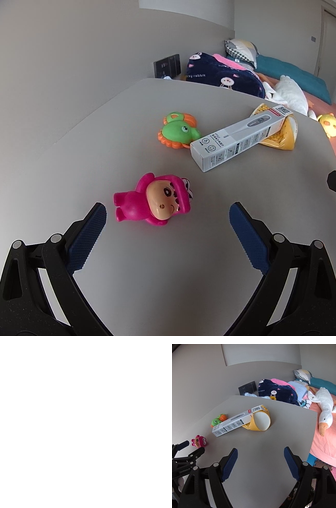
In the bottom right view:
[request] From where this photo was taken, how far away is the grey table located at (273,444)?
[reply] About 17.0 cm.
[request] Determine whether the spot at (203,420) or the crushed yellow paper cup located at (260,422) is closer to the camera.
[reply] The crushed yellow paper cup located at (260,422).
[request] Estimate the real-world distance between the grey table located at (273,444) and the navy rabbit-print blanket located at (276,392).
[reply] About 40.9 cm.
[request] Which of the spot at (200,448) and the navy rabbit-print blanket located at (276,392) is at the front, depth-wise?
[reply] The spot at (200,448).
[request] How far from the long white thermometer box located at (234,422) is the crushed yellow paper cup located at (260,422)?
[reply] About 7.1 cm.
